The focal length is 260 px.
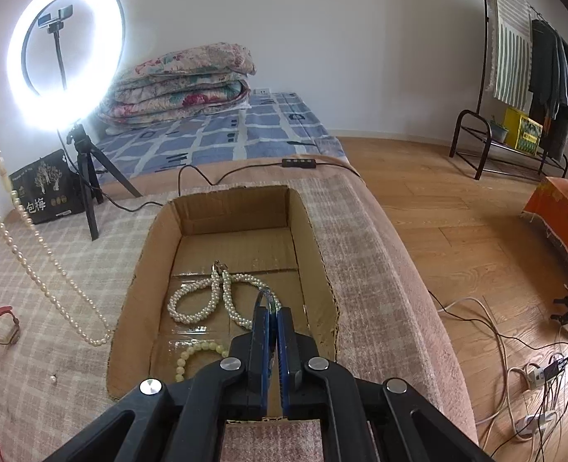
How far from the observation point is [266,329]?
9.9 centimetres

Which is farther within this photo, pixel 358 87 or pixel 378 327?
pixel 358 87

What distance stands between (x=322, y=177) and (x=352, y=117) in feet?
4.336

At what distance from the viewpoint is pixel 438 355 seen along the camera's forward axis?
0.685 ft

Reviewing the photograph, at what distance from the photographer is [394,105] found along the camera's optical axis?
1.492 metres

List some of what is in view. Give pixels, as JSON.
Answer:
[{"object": "thin blue-grey bangle", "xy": [263, 296]}]

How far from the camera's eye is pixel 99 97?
10.64 inches

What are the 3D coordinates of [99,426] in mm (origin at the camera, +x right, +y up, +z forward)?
(-48, -51, 38)

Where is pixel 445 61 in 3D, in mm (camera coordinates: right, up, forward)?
(1156, 1210, 1226)

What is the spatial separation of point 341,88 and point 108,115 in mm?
1336

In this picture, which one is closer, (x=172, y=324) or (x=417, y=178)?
(x=172, y=324)

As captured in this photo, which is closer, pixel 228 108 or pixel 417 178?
pixel 228 108

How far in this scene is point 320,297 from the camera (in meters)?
0.215

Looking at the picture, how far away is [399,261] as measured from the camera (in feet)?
1.023

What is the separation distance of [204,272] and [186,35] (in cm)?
152.3

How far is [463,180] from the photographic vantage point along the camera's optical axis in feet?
4.001

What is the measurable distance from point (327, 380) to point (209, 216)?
29.9 cm

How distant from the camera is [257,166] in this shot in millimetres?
514
